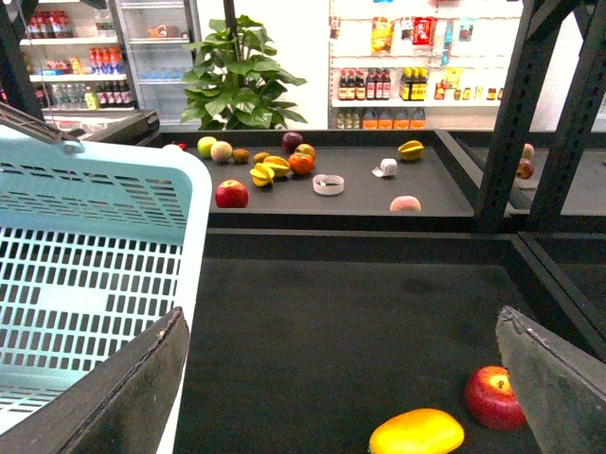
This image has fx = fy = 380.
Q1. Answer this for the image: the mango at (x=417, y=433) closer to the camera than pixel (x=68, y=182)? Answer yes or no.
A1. No.

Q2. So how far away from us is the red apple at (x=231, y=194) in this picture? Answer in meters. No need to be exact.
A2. 1.03 meters.

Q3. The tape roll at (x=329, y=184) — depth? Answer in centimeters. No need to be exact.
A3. 115 centimeters.

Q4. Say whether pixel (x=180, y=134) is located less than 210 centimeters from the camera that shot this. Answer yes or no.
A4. Yes.

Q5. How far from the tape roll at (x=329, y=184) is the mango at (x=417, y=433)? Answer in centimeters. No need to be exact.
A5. 80 centimeters.

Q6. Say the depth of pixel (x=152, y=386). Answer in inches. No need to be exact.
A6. 3 inches.

